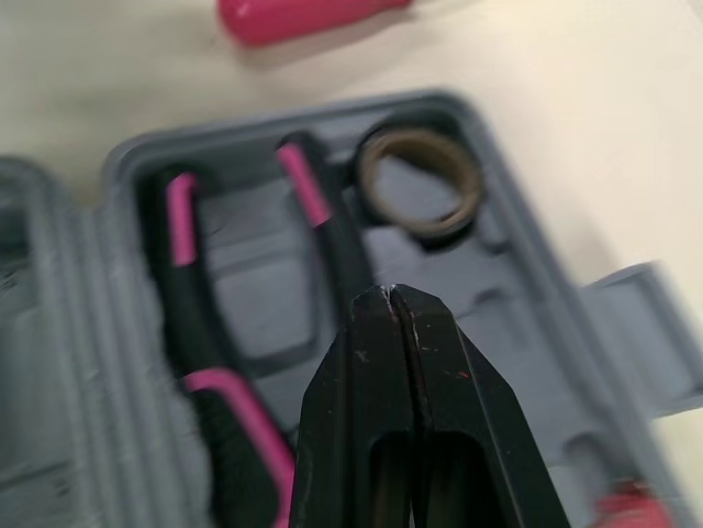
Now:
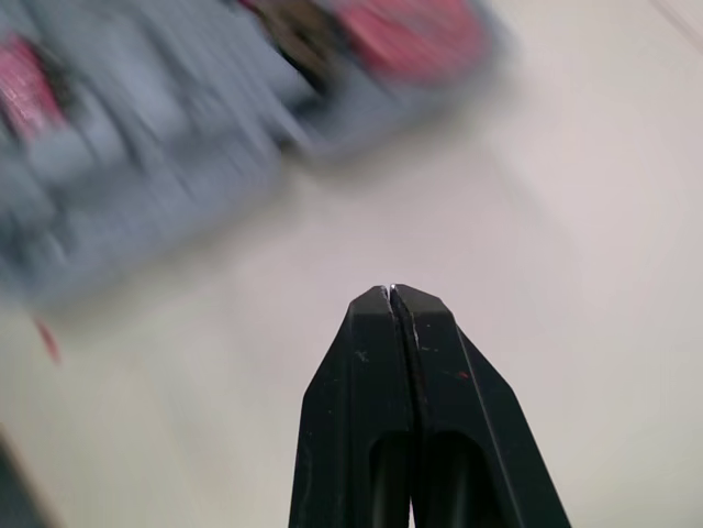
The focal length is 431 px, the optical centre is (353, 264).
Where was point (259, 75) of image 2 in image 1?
out of view
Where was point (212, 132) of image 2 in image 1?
out of view
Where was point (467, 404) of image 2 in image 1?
on the gripper
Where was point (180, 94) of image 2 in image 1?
out of view
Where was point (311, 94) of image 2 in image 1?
out of view
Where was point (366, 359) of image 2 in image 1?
on the gripper
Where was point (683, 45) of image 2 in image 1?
out of view
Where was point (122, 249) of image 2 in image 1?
out of view
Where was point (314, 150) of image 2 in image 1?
out of view
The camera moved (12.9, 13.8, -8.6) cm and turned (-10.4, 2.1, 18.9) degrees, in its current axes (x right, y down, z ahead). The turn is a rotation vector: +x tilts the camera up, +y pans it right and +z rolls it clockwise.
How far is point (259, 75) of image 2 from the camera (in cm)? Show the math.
In image 1: out of view, so can't triangulate
Estimated depth ~ 20.0 cm
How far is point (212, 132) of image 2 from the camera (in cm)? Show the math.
In image 1: out of view, so can't triangulate
Estimated depth ~ 19.1 cm
